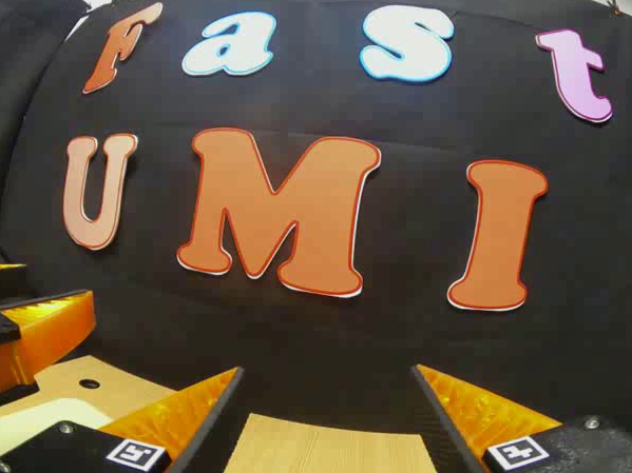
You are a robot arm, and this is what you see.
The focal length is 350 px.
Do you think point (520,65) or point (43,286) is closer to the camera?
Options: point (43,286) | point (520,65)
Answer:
point (520,65)
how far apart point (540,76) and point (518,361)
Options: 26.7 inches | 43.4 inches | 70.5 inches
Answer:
26.7 inches
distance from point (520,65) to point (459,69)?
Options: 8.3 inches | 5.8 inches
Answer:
5.8 inches
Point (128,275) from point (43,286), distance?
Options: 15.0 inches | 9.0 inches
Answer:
15.0 inches
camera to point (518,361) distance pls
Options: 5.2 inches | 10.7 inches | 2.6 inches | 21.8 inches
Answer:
21.8 inches
